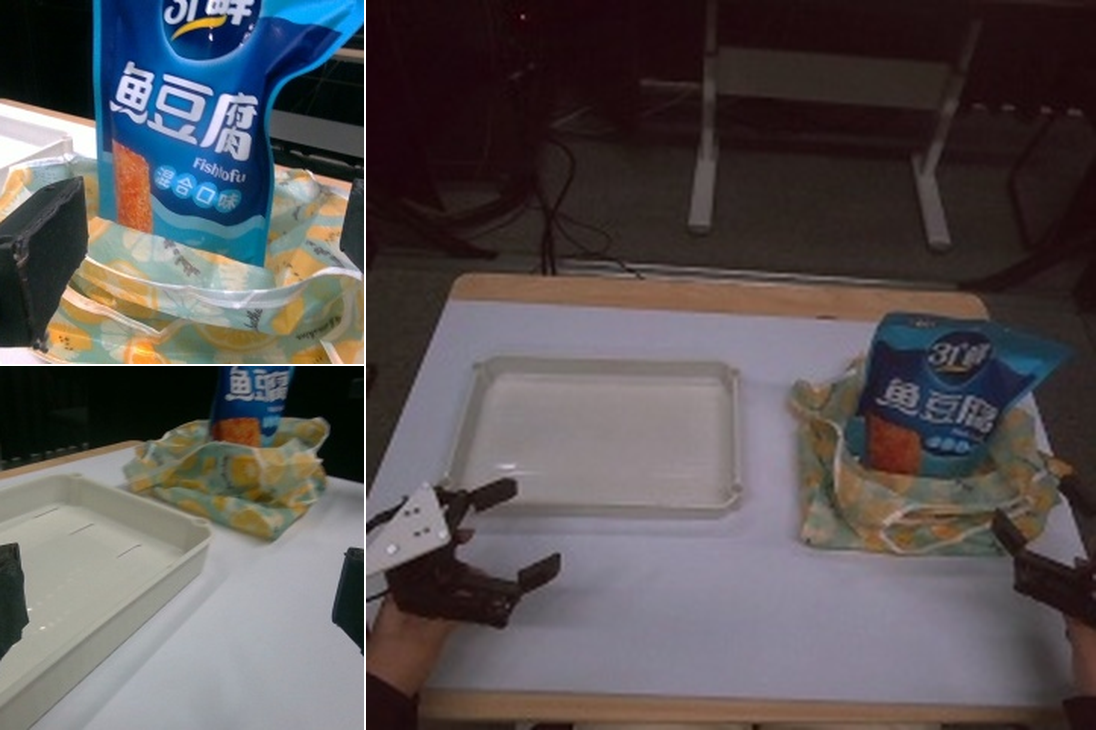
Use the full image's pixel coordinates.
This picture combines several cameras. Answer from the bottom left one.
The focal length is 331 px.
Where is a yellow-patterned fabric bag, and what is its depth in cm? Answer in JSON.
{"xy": [237, 480], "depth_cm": 39.0}
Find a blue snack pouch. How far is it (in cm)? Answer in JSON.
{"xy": [250, 401], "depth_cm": 40.3}
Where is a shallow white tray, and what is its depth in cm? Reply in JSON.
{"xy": [55, 540], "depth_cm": 32.4}
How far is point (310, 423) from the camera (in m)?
0.48
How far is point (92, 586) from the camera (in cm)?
26.9
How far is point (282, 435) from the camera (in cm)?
48.8
